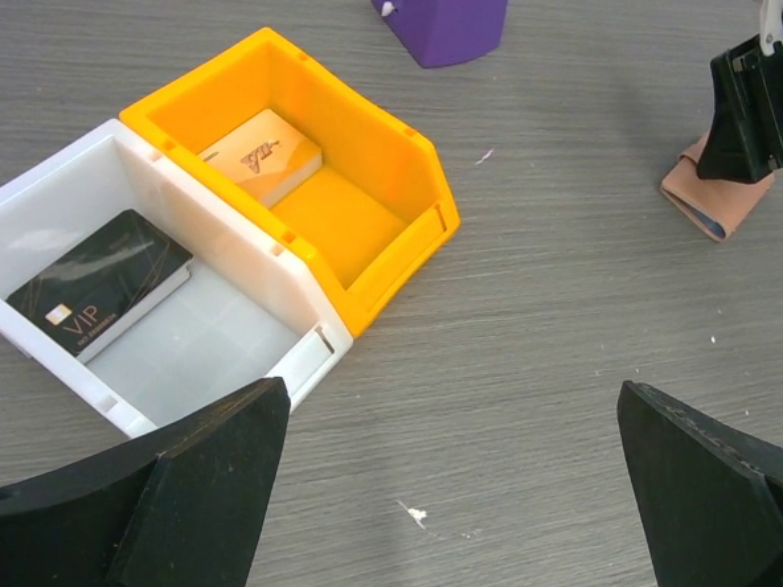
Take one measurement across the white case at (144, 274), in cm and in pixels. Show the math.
Real size: about 12.1 cm
Opposite edges: (61, 379), (210, 192)
Apparent size = sqrt((210 - 61)^2 + (379 - 192)^2) = 239 px
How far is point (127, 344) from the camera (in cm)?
34.6
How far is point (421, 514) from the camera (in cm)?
35.0
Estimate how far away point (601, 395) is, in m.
0.414
